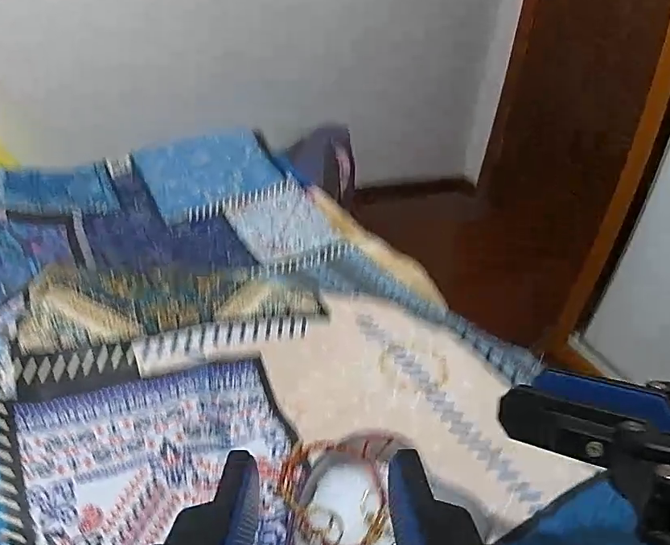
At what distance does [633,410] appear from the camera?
13.7cm

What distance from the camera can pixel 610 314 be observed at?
46.24 inches

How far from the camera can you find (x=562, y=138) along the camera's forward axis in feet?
5.880

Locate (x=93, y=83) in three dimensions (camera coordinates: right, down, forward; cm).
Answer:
(-65.0, -54.0, 117.8)

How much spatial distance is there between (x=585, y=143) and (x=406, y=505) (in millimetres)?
1945

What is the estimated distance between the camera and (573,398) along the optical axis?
152 millimetres

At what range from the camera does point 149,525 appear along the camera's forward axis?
8.64 inches

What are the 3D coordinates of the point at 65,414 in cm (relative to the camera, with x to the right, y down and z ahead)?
(-16.2, 8.1, 25.6)

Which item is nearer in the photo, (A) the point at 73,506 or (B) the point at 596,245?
(A) the point at 73,506

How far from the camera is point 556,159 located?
1.833 m

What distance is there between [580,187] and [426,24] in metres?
0.853

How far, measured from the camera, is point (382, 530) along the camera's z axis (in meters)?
0.221

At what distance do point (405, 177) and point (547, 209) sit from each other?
2.014 ft

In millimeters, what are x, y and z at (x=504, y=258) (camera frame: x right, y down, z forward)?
(663, -66, 1866)

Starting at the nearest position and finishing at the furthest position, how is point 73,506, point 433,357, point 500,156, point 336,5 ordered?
point 73,506
point 433,357
point 336,5
point 500,156

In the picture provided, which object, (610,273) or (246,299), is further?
(610,273)

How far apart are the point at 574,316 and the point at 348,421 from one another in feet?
3.696

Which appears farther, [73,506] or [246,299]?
[246,299]

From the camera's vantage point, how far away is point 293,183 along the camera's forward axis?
29.21 inches

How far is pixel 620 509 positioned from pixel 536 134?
1.924 meters

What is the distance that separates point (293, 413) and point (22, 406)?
6.82 inches

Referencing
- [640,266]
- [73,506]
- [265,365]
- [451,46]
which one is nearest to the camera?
[73,506]

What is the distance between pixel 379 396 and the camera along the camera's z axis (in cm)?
32.6
